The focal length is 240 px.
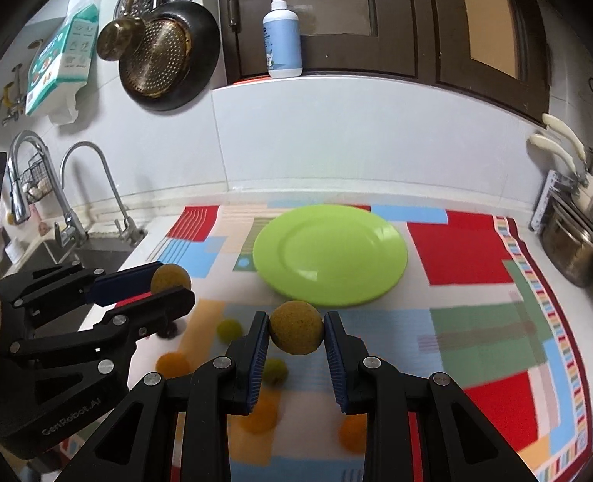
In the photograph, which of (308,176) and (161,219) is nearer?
(308,176)

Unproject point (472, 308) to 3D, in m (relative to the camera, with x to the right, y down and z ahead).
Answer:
(0.231, 0.084, 0.239)

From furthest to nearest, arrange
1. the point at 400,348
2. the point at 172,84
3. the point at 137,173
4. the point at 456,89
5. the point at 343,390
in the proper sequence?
the point at 137,173
the point at 456,89
the point at 172,84
the point at 400,348
the point at 343,390

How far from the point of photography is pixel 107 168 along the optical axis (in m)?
0.337

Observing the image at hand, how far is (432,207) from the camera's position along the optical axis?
15.75 inches

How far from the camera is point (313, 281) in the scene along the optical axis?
0.298 m

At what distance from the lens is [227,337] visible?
22.6cm

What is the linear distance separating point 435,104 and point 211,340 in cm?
47.9

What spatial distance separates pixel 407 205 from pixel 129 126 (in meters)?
0.595

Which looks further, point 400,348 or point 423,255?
point 423,255

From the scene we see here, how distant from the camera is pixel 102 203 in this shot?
0.502m

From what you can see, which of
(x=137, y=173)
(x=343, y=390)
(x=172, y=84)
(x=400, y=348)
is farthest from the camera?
(x=137, y=173)

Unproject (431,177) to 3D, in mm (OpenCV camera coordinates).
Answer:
(252, -122, 383)

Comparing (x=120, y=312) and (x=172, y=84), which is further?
(x=172, y=84)

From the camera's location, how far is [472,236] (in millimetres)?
348

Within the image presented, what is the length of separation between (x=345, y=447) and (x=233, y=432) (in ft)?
0.329

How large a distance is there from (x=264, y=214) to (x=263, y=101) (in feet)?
0.666

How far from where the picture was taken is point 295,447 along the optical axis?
0.145m

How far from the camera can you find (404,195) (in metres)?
0.399

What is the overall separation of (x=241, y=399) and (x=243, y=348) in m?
0.026

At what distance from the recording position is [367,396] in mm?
59

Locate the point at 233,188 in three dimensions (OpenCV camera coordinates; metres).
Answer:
(-0.125, -0.105, 0.452)

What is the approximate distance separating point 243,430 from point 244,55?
0.557 metres
